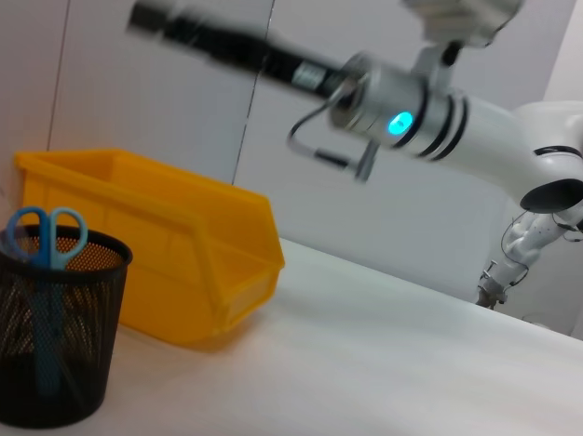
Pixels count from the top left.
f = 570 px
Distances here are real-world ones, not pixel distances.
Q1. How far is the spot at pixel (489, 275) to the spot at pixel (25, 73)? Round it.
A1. 197 cm

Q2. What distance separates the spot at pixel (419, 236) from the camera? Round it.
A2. 83 cm

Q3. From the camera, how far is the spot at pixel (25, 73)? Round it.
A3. 47 cm

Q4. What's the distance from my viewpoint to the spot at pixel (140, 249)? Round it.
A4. 46 cm

